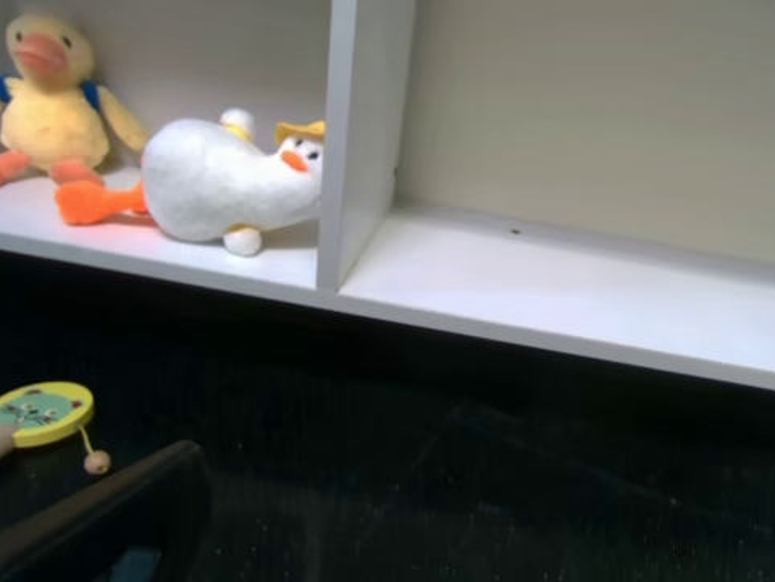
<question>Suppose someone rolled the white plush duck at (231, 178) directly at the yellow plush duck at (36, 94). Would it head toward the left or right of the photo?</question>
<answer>Left</answer>
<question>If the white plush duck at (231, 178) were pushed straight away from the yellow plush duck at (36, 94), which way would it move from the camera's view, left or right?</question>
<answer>Right</answer>
